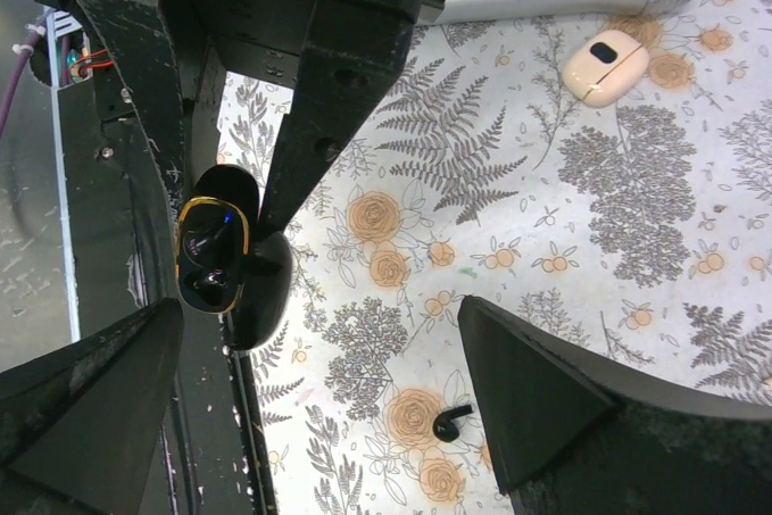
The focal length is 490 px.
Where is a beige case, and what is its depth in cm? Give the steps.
Location: (597, 80)
Opposite edges: (584, 45), (628, 90)
Size in the image = sqrt((628 - 584)**2 + (90 - 45)**2) = 63 px
Real size ~ 4.4 cm
Distance = focal length * real size / size in the image = 490 * 4.4 / 63 = 34.2 cm
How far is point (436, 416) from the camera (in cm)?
33.3
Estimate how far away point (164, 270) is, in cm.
39.4
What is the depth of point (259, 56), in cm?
15.5
